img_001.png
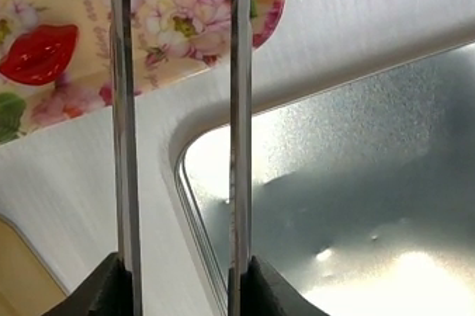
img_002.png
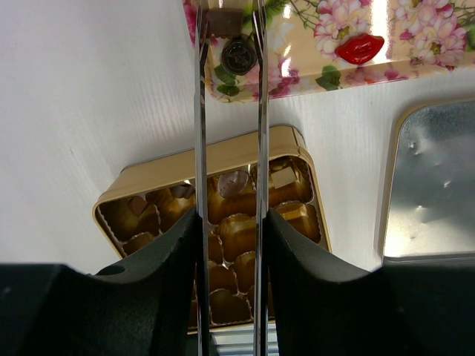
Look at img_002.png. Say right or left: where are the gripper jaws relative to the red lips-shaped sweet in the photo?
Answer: left
